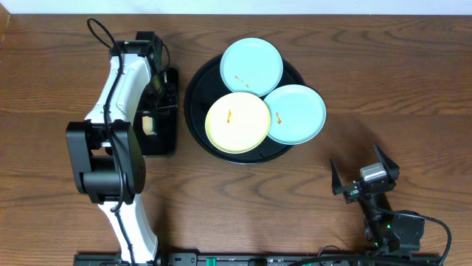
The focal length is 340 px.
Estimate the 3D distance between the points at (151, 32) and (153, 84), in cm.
11.4
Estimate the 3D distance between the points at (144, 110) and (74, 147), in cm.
31.3
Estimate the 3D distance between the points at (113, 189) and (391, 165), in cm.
53.7
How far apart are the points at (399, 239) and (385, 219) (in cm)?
5.0
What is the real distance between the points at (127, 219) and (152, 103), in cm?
29.6
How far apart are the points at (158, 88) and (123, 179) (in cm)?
28.9
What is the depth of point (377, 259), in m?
0.639
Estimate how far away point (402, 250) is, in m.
0.580
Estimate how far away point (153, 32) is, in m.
0.730
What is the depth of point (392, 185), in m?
0.680
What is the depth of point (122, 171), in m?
0.504
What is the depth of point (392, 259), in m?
0.640
